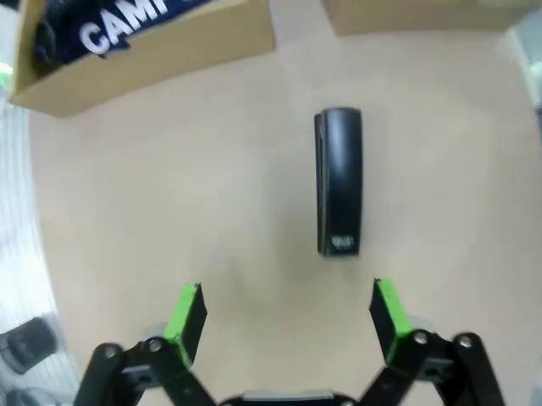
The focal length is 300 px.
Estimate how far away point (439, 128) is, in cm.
25.0
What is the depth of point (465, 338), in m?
0.085
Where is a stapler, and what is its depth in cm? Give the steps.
Position in the image: (340, 193)
Edge pixels: (337, 107), (341, 256)
Apparent size = √((341 - 337)² + (256 - 107)²) = 149 px
Real size ≈ 11.0 cm
Depth = focal length · real size / apparent size = 300 · 11.0 / 149 = 22.1 cm
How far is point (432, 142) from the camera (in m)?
0.251
